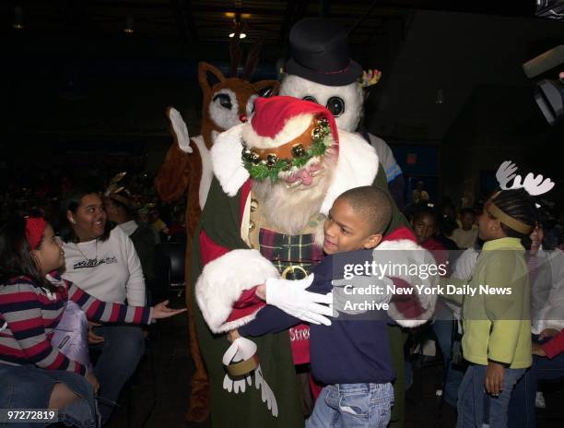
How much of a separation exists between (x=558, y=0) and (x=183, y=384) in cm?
346

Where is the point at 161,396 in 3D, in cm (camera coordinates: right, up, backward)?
(-87, -132, -369)

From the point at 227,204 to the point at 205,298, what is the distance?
0.39 metres

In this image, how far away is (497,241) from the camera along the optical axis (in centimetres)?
228

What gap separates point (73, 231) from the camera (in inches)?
119

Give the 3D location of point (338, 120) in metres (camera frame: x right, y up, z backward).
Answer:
(0.26, 0.43, -2.32)

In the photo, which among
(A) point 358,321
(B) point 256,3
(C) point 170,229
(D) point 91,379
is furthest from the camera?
(B) point 256,3

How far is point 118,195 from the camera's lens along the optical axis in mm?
4258

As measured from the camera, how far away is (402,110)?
477 inches

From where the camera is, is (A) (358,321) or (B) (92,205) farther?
(B) (92,205)

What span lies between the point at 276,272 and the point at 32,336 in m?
1.05

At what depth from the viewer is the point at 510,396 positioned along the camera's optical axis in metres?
2.29

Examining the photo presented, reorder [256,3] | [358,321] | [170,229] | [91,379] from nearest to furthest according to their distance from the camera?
[358,321] < [91,379] < [170,229] < [256,3]

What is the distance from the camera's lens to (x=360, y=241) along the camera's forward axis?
170cm

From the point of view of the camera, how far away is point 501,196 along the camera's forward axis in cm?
234

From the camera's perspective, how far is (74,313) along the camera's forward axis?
2.36m

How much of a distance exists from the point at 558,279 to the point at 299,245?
1.66 m

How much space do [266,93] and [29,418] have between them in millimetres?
2236

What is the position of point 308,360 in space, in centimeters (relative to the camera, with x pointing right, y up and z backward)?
(10, -58, -201)

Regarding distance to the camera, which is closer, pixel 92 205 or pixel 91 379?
pixel 91 379

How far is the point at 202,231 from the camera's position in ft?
6.62

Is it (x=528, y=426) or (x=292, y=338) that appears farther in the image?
(x=528, y=426)

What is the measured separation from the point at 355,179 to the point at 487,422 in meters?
1.24
